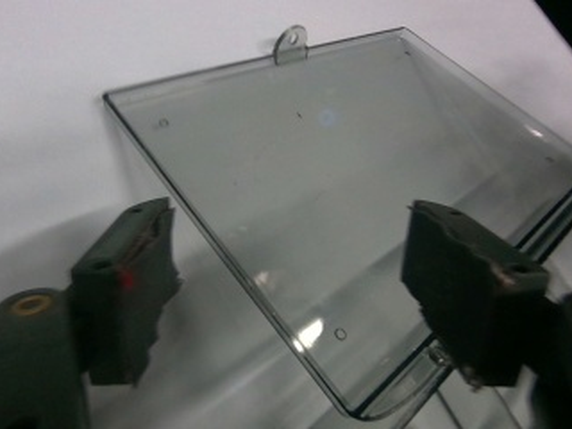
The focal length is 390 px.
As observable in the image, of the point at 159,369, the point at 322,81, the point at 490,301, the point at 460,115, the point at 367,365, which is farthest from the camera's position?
the point at 460,115

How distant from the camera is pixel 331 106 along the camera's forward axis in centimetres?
18.7

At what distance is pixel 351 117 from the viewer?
0.19 m

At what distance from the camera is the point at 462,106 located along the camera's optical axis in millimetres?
240

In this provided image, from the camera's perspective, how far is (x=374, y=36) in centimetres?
22.5

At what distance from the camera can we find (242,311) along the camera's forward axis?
0.422 ft

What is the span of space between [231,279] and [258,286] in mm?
10

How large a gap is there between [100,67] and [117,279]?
10.2 cm

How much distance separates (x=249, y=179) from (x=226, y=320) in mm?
54

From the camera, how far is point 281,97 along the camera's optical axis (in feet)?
0.57

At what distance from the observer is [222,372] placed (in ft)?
0.39

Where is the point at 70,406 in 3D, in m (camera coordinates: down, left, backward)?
(0.025, 0.028, -0.048)

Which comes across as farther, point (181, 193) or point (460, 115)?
point (460, 115)

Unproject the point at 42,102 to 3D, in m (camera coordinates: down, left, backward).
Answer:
(-0.037, 0.080, -0.121)

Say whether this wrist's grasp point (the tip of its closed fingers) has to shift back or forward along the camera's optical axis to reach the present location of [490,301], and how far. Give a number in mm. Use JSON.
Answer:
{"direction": "back", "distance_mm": 47}

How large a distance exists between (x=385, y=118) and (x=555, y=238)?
0.09 metres

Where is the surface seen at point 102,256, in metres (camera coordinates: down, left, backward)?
(0.008, 0.035, -0.071)

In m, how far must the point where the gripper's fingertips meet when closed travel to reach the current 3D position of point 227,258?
0.03

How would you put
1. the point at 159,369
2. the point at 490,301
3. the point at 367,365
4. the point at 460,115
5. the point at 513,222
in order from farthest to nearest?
the point at 460,115 → the point at 513,222 → the point at 367,365 → the point at 159,369 → the point at 490,301

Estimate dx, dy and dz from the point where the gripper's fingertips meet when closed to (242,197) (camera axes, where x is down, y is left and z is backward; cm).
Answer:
(-1.4, 1.7, -3.1)

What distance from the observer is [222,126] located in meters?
0.15

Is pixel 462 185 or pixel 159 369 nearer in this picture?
pixel 159 369

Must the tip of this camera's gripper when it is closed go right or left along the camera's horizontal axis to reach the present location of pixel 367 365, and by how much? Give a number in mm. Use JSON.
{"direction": "right", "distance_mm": 27}

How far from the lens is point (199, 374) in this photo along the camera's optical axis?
11.5 centimetres

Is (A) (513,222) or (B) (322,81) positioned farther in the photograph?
(A) (513,222)

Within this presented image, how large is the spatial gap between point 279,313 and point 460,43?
9.29 inches

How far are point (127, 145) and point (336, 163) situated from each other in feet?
0.29
